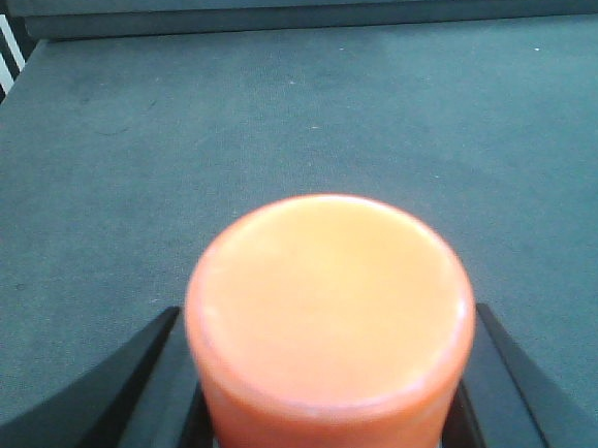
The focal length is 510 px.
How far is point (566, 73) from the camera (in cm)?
76.1
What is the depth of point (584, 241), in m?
0.52
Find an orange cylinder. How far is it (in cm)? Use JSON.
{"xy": [331, 298], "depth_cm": 8.4}
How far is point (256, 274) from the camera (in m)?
0.09
